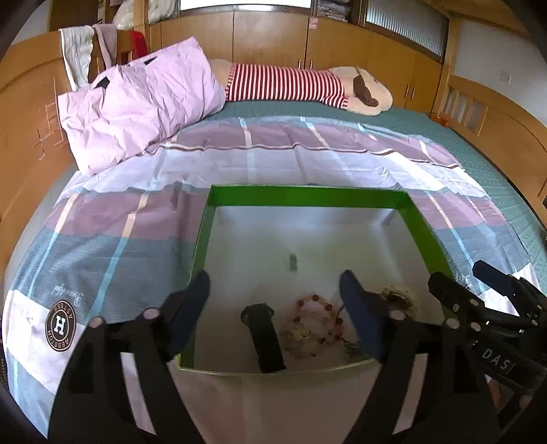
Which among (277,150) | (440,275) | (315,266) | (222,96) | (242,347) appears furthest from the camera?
(222,96)

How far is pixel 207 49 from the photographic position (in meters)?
0.774

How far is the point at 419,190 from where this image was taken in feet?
1.306

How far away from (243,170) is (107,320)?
1.141ft

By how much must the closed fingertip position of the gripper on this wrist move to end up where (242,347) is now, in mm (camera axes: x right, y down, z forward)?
(-32, 98, 52)

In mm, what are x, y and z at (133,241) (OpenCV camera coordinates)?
(-210, 36, 263)

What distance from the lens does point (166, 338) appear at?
6.5 cm

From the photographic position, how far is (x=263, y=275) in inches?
9.67

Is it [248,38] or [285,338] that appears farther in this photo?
[248,38]

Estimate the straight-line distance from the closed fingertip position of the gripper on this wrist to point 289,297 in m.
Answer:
0.113

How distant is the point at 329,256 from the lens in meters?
0.269

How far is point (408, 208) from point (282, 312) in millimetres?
223

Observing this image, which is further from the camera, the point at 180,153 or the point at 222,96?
the point at 222,96

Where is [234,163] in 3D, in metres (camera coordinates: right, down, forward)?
(-0.081, -0.111, 0.419)

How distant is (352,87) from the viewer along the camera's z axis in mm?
762

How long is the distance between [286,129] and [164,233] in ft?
1.409

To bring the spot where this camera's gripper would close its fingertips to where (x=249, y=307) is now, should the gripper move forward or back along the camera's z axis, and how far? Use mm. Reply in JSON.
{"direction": "forward", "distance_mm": 50}

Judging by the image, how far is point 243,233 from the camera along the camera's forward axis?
0.289m

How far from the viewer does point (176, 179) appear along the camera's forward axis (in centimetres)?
36.8

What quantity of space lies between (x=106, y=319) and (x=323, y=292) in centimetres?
27.3

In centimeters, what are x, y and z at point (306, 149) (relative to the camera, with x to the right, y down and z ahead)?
(7.9, -16.2, 47.9)

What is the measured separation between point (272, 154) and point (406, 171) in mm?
339

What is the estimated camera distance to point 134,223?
28.6cm

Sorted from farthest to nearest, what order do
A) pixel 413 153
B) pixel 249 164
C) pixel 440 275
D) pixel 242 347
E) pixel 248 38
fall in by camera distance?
1. pixel 248 38
2. pixel 413 153
3. pixel 249 164
4. pixel 242 347
5. pixel 440 275

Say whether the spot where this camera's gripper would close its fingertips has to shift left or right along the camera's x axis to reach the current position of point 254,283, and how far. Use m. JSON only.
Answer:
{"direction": "left", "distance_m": 0.022}

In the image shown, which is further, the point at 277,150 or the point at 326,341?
the point at 277,150

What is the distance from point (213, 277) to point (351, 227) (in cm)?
20.9
